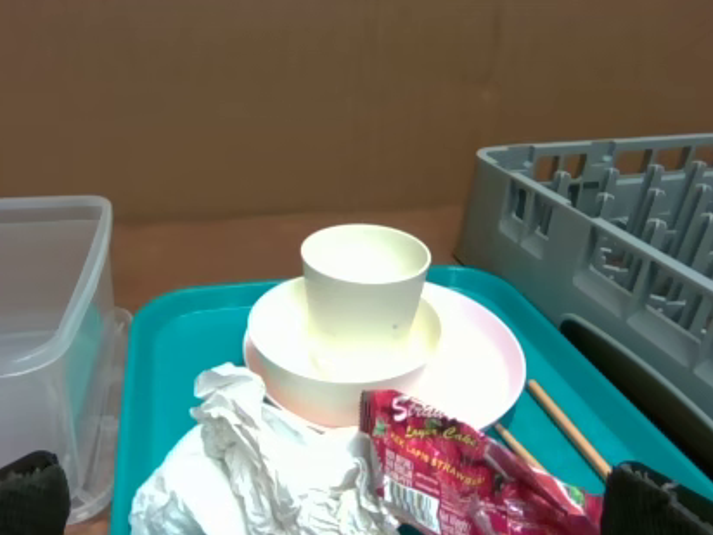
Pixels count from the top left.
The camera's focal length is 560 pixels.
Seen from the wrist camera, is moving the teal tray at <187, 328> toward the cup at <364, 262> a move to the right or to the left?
right
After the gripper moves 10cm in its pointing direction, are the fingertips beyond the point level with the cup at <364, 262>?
no
